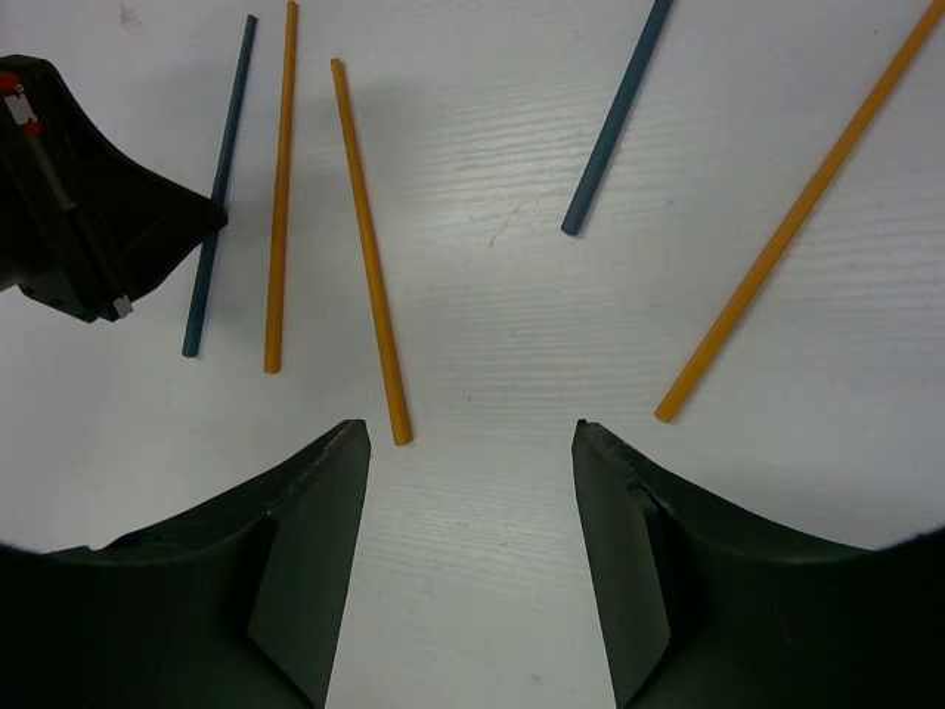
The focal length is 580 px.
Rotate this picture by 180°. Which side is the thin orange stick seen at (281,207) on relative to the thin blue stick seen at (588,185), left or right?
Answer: right
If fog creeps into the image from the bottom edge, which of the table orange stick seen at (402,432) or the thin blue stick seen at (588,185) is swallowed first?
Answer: the table orange stick
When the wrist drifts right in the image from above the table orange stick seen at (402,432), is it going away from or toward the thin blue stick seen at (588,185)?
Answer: toward
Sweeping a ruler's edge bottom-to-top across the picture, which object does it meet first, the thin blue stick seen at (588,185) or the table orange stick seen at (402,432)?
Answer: the table orange stick
